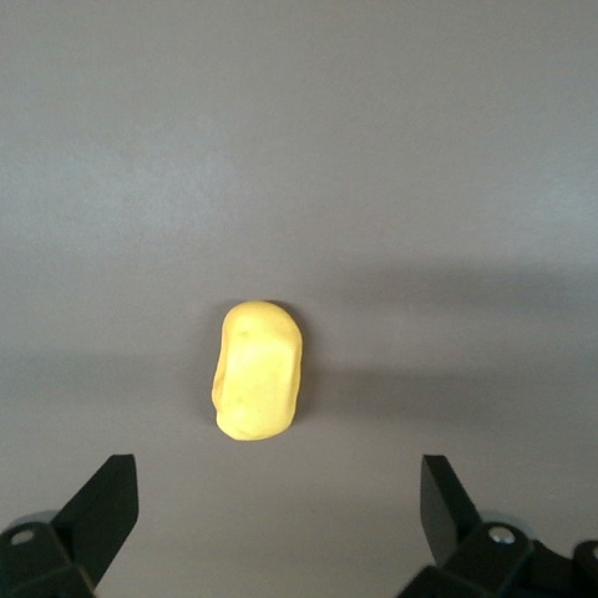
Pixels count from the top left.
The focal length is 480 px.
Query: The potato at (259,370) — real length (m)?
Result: 0.084 m
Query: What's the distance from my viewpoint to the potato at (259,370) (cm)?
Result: 28.4 cm
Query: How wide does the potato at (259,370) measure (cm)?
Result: 5.1 cm
